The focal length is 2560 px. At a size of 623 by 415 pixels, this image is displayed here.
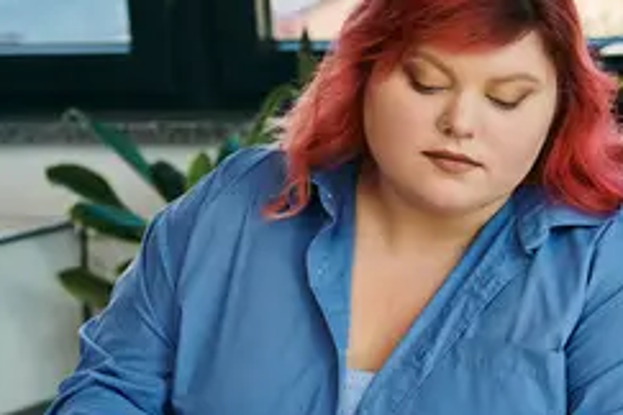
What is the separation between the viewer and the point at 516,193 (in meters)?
2.37

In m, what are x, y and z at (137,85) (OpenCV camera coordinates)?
(-0.30, -0.21, 4.39)

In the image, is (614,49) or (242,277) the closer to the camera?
(242,277)

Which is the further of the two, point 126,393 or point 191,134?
point 191,134

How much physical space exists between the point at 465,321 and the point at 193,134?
193cm

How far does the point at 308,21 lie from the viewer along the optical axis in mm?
4297

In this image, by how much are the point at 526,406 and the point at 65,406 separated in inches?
17.8

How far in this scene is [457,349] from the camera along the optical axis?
228 centimetres

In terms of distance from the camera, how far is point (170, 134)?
420 cm

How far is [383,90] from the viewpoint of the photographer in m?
2.32

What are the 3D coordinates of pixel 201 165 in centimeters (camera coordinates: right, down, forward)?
(-17, -6, 389)

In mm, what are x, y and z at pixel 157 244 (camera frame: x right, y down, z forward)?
(-149, 36, 2479)

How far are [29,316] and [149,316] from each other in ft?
5.32

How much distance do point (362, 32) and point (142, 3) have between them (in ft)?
6.62

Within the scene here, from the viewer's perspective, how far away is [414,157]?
7.50 ft

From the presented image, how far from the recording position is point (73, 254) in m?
4.15

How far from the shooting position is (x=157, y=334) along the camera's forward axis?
8.02 feet

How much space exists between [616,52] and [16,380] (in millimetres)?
1064

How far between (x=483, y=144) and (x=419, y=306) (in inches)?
6.9

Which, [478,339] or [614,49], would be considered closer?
[478,339]

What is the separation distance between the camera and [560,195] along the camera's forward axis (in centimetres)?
233
